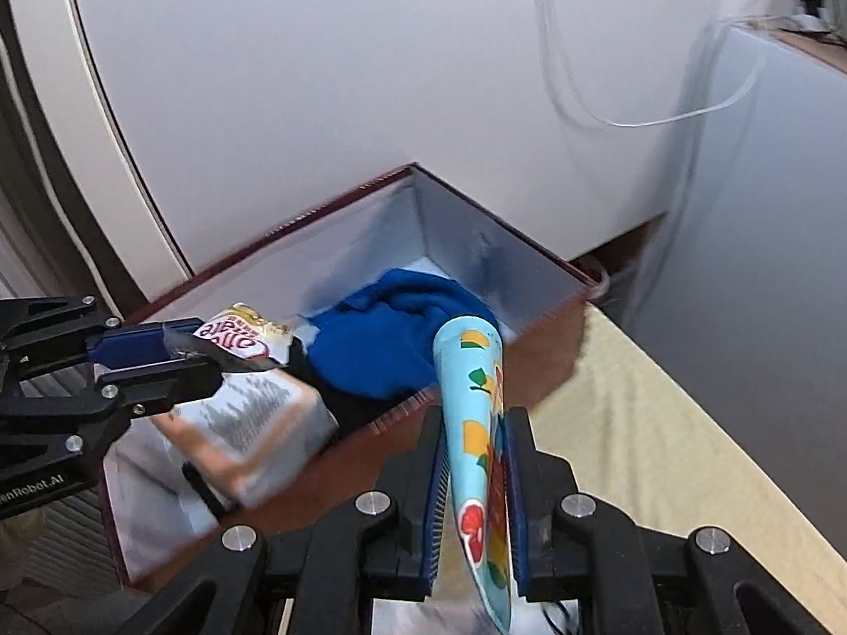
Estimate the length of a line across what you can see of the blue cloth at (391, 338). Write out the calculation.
Actual size ≈ 11.5 cm
Endpoints: (325, 379), (468, 291)
Size in the image = √((468 - 325)² + (379 - 291)²) = 168 px
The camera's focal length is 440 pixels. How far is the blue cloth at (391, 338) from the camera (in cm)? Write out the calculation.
Depth = focal length × actual size / size in the image = 440 × 11.5 / 168 = 30.1 cm
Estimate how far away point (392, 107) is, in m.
0.300
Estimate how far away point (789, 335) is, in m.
0.514
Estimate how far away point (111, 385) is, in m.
0.118
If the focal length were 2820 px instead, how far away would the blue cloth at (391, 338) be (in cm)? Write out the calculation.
Depth = focal length × actual size / size in the image = 2820 × 11.5 / 168 = 193.0 cm
